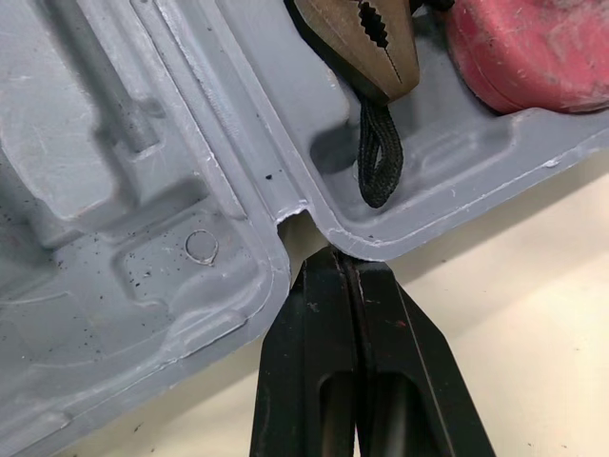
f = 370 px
camera range to the red tape measure at (533, 48):
83 millimeters
the spot at pixel (44, 307) z distance from camera:
90 millimeters
the spot at pixel (87, 202) z-depth:
81 millimeters
point-to-point distance the spot at pixel (346, 91)–the red tape measure at (533, 48):
42 millimeters
estimated depth of the spot at pixel (185, 425):
101 millimeters
d(the spot at pixel (450, 83), the spot at pixel (567, 142)):
32 millimeters
distance from camera to the spot at pixel (450, 83):
100 millimeters
the spot at pixel (100, 51) z distance from camera:
83 millimeters
